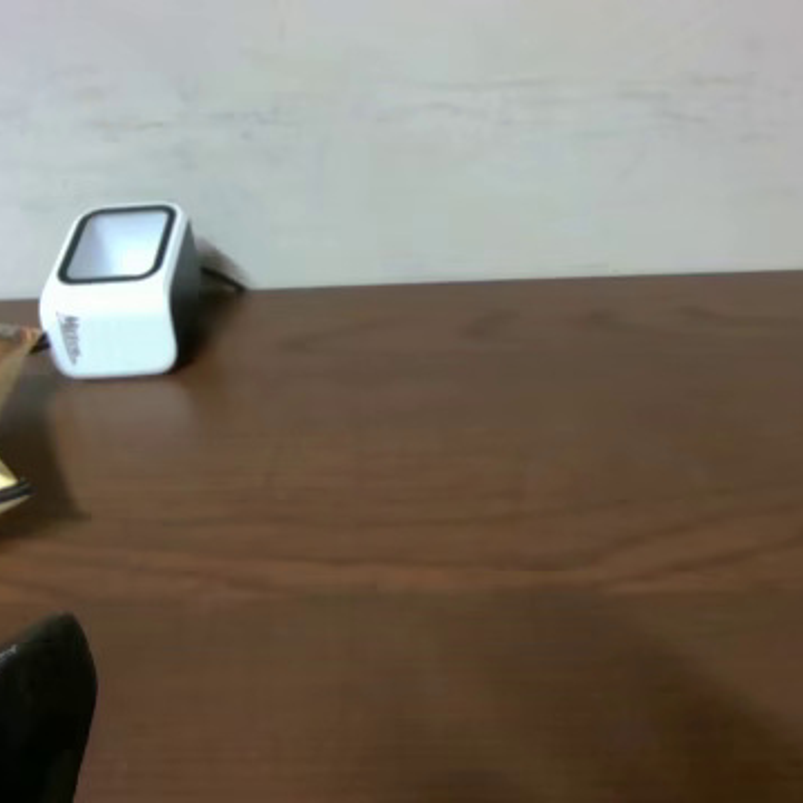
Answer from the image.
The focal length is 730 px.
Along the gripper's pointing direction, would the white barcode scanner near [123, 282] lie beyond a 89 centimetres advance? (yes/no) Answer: No.
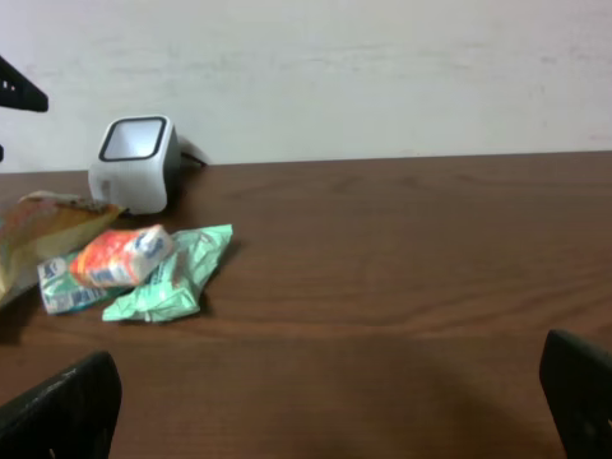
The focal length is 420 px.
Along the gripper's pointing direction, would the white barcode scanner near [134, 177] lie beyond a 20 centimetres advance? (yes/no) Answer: Yes.
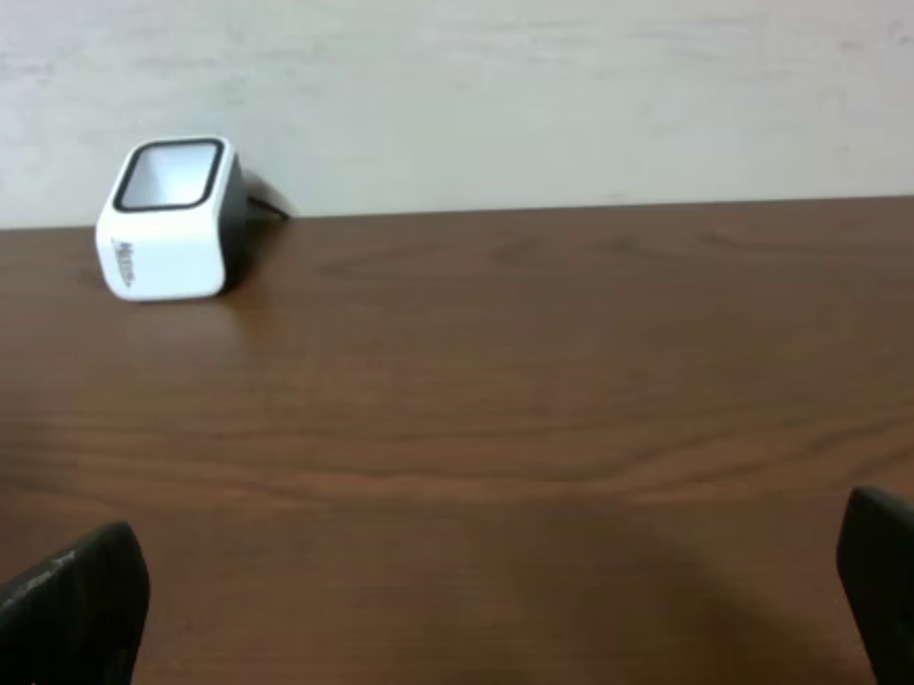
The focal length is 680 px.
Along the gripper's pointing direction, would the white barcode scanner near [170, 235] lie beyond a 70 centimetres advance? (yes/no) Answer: No.
